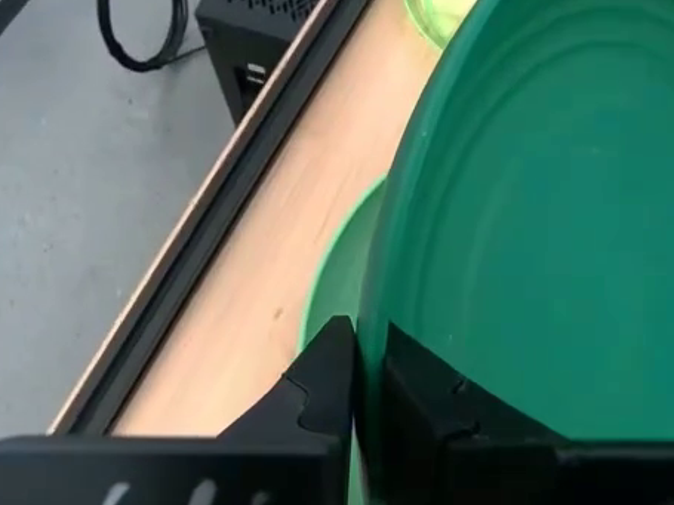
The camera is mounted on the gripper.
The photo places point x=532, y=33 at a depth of 11.6 centimeters.
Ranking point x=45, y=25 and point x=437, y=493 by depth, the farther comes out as point x=45, y=25.
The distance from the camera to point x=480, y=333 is 12.4 centimeters.
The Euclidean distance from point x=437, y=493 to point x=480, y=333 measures 6.8 centimeters.
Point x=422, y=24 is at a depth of 30.2 centimeters.
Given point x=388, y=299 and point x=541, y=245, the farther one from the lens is point x=541, y=245.
